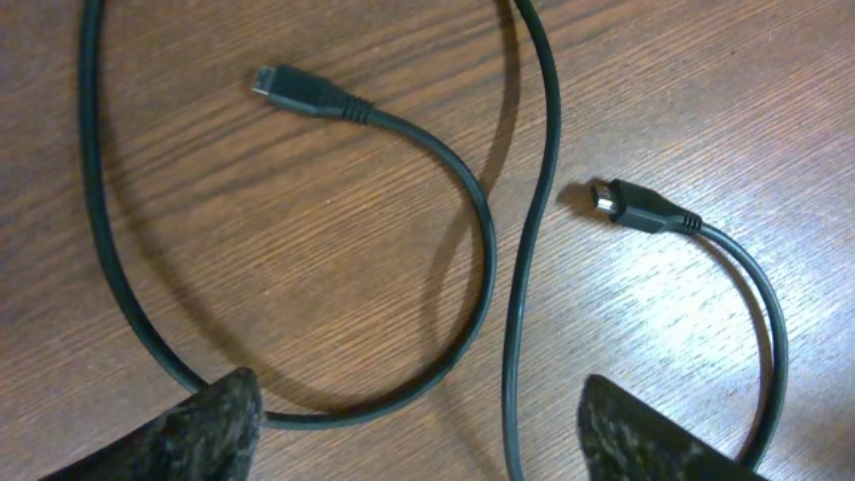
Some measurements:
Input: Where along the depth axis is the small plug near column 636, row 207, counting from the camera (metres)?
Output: In camera coordinates, the small plug near column 636, row 207 has a depth of 0.181 metres.
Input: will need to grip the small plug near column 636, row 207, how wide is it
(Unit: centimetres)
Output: The width across the small plug near column 636, row 207 works out to 1.8 centimetres.
